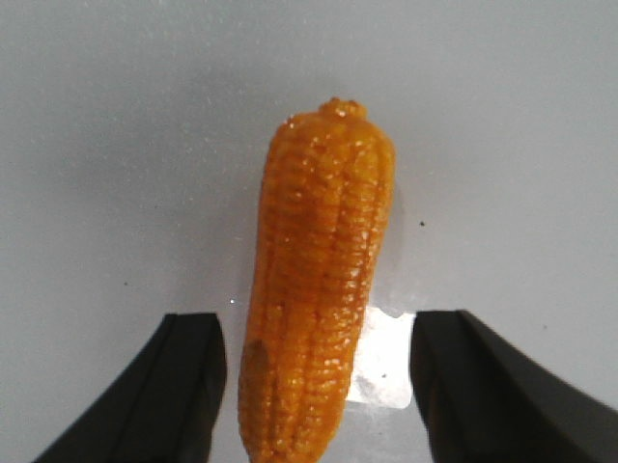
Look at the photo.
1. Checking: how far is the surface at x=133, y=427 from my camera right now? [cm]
7.7 cm.
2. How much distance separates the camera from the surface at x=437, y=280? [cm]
18.7 cm.
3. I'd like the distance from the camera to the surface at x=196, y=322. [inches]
4.2 in.
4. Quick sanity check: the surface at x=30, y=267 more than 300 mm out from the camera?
No.
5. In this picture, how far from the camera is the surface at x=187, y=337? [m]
0.102 m.
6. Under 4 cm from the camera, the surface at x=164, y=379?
No.
